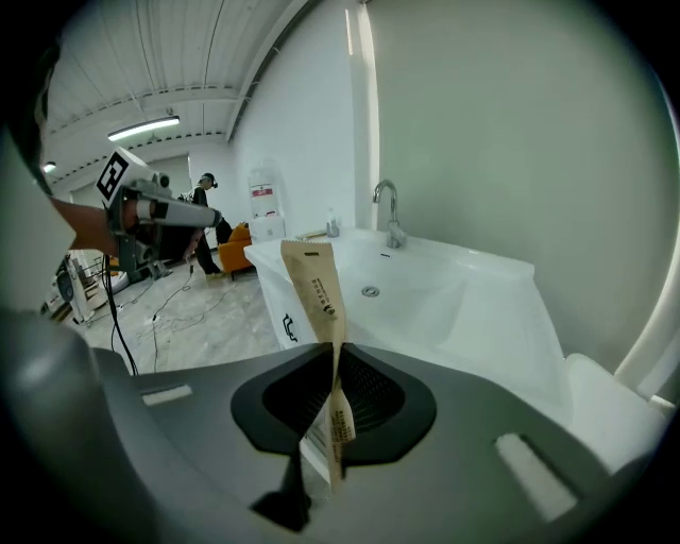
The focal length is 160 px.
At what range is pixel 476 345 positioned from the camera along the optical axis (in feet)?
0.65

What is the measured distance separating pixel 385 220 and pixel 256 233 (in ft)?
3.94

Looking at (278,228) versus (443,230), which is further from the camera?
(278,228)

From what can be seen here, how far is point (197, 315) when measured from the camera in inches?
52.85

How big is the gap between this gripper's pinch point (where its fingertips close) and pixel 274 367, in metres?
0.04

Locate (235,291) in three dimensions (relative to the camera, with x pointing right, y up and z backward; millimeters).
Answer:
(-1338, -310, -1803)

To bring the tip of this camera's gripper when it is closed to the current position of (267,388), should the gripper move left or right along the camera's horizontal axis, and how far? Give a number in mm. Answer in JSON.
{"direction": "left", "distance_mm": 24}

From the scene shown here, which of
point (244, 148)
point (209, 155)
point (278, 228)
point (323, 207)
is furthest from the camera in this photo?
point (209, 155)

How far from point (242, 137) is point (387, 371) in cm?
340.4

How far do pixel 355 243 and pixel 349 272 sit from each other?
0.14 m

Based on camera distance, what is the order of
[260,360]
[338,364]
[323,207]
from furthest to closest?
[323,207], [338,364], [260,360]

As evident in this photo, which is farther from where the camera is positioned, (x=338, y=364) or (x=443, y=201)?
(x=443, y=201)

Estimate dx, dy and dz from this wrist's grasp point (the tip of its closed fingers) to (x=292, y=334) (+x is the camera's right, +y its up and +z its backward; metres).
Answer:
(-0.184, -0.212, -0.486)

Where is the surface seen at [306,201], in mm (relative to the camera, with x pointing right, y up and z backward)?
(-247, 471, -1083)

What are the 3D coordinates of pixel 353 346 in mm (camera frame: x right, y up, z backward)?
(8, -53, -100)

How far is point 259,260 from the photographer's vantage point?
0.53 m

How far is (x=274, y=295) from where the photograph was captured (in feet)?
2.07

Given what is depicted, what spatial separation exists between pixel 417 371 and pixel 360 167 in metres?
0.85

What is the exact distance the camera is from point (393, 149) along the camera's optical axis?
67.1cm

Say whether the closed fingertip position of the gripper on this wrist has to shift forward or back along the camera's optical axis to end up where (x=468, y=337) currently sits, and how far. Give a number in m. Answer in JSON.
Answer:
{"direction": "forward", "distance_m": 0.112}

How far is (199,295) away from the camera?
66.16 inches

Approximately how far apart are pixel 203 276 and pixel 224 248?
877 mm

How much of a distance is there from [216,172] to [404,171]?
435.7 centimetres

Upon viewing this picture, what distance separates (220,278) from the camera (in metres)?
2.12

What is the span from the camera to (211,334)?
1135 millimetres

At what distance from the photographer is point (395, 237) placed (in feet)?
1.83

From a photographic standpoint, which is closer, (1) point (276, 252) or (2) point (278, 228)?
(1) point (276, 252)
